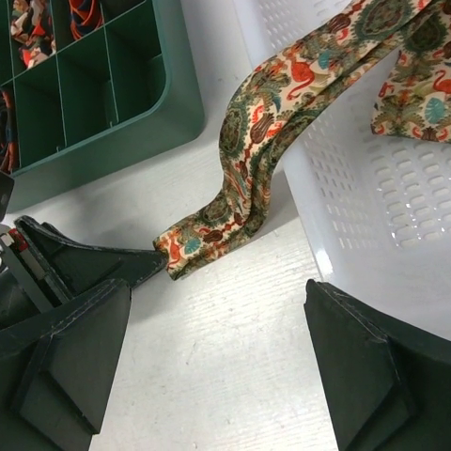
Is the part of the basket @ (411, 221) lost if only the right half of the frame is kept?
Answer:
no
Because of the basket @ (411, 221), which side of the frame is the safe lane, left or right?
Answer:
left
Which direction, right or left, would you tug the fabric @ (30, 16) to get it farther from the middle of the image?
Answer:
left
